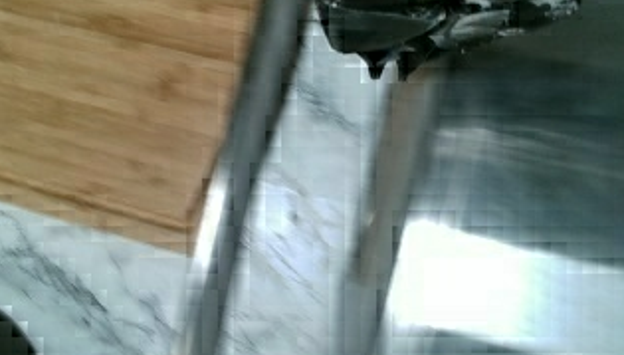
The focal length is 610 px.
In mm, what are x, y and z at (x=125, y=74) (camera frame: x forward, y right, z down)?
(420, -130, -72)

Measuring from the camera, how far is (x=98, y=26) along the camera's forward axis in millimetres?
425

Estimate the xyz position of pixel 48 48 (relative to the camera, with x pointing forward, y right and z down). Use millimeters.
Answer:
(431, -189, -93)

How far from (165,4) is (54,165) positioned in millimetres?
138

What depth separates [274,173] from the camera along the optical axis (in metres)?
0.42

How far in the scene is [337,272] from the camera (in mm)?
407

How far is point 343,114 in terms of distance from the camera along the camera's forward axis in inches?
16.19

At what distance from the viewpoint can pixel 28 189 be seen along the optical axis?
16.91 inches

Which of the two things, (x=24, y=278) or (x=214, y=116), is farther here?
(x=24, y=278)

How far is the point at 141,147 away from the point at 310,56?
0.431 feet

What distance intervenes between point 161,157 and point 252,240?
0.08m

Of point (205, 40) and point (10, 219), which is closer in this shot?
point (205, 40)

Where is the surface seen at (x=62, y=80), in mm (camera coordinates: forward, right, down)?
(428, -178, -69)

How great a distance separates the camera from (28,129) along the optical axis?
0.43 m

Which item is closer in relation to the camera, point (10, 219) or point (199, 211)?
point (199, 211)

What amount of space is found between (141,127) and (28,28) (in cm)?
11.6

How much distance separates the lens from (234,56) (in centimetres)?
40.6

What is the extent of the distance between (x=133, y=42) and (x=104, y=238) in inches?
5.59

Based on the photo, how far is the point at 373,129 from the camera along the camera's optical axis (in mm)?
407

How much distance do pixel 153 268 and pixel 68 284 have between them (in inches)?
2.67

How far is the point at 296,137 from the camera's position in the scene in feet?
1.36
